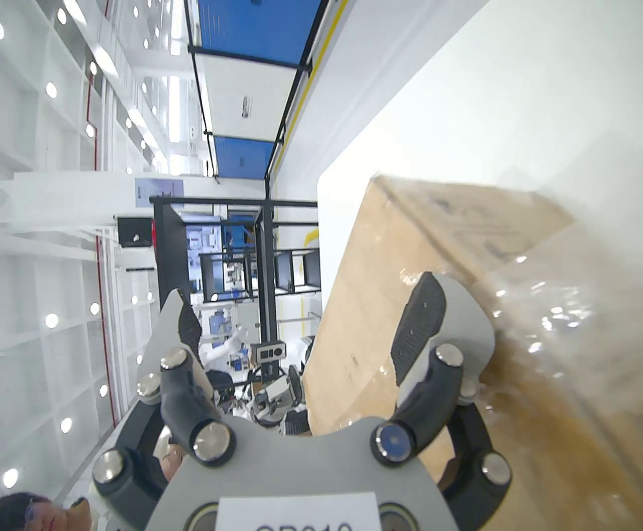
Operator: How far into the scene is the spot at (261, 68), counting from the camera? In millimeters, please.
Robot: 2149 mm
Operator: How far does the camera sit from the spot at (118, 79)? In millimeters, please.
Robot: 3519 mm
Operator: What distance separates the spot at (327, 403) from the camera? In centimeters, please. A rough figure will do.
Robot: 27 cm
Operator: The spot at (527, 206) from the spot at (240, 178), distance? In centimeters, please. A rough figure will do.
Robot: 442 cm
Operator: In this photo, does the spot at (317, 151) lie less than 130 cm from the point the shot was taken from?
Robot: No
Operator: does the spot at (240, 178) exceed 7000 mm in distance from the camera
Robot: No
